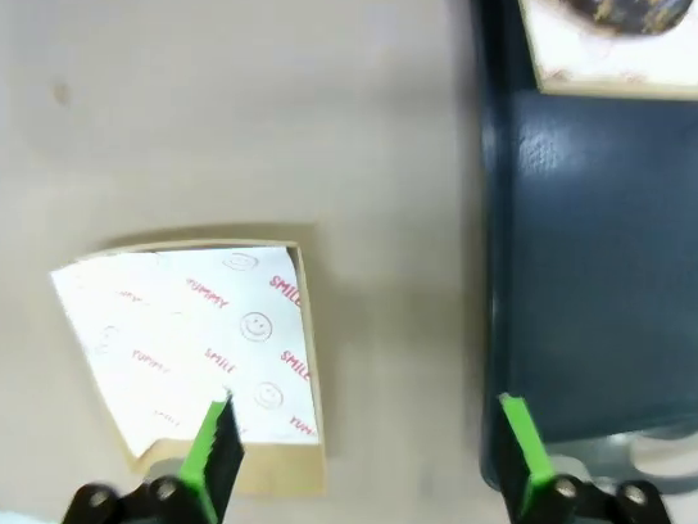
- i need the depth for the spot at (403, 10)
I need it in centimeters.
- The camera is 19.8 cm from the spot at (403, 10).
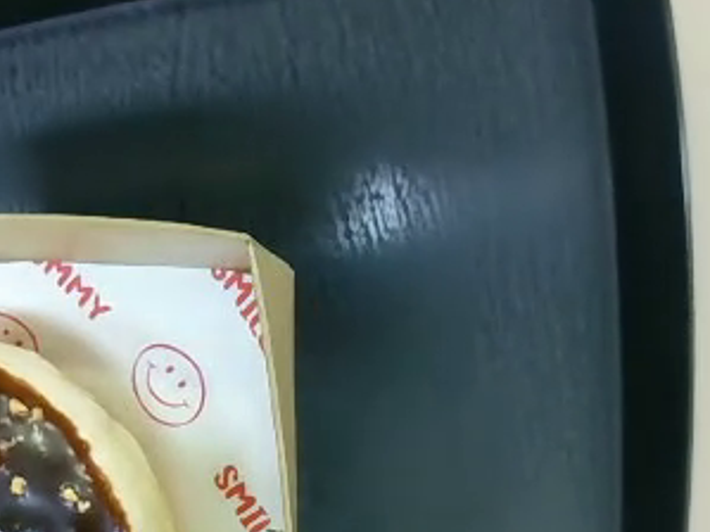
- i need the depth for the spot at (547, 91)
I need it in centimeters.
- The camera is 29.9 cm from the spot at (547, 91).
